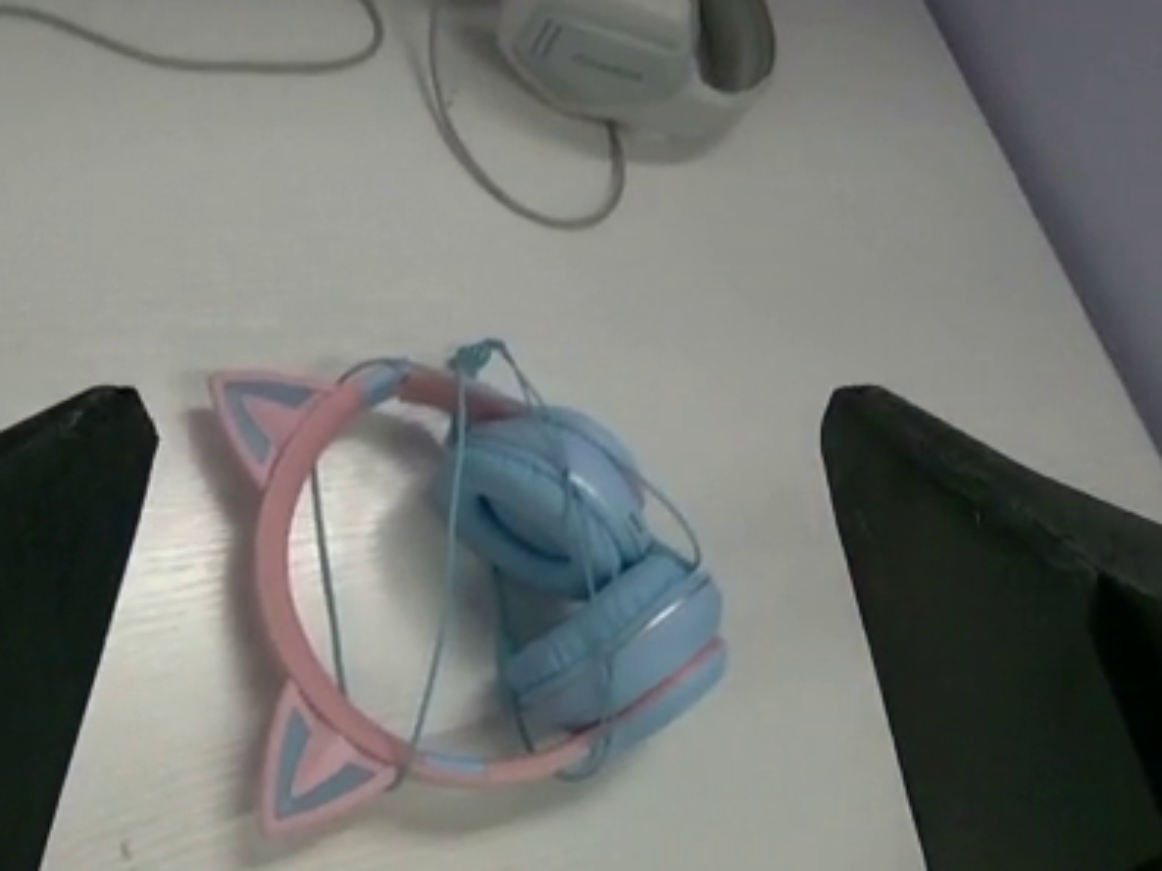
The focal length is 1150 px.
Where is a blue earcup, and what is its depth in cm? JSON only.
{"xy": [548, 478], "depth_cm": 44.7}
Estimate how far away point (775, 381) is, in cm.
62.8
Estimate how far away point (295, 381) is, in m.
0.472
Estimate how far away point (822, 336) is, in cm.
66.2
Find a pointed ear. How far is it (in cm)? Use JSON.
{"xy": [319, 778], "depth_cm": 40.2}
